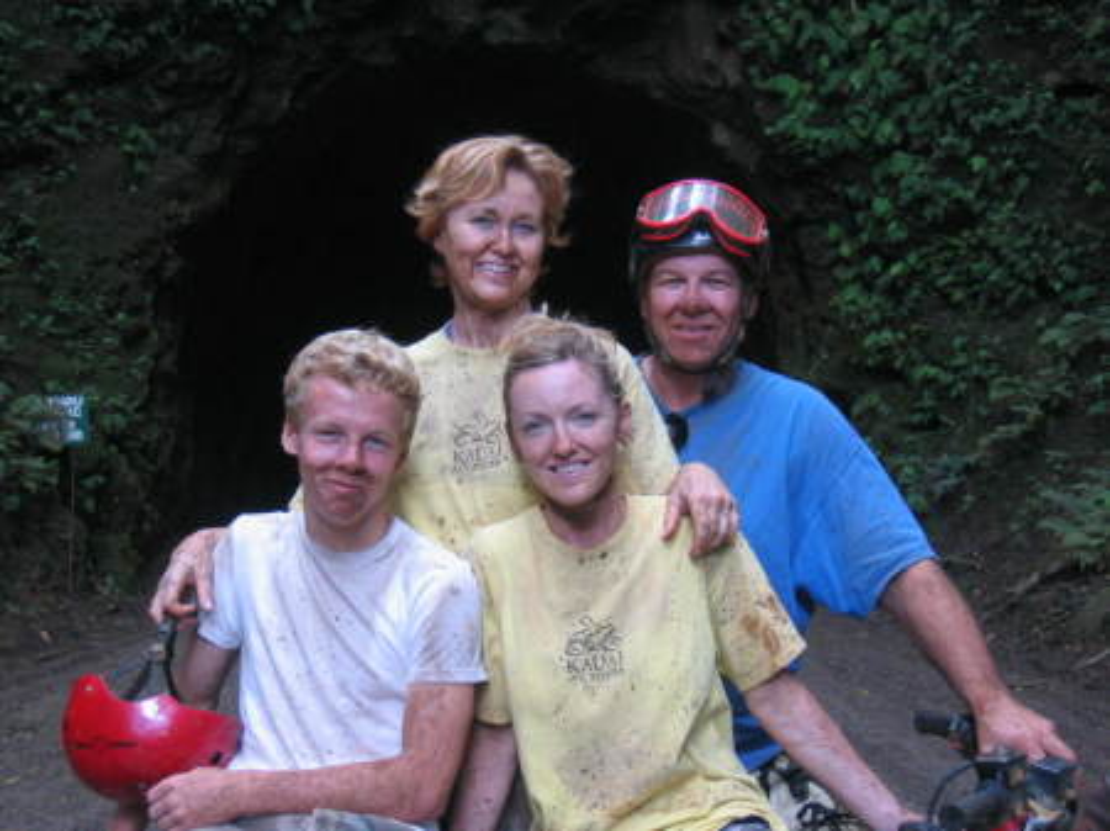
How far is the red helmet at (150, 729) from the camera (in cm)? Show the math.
Edge pixels: (64, 710), (232, 757)
True size ≈ 35.4 cm
Size in pixels = √((232 - 64)² + (757 - 710)²) = 174 px
Focal length ≈ 1250 px
Distance from the camera = focal length × true size / size in pixels = 1250 × 35.4 / 174 = 254.3 cm
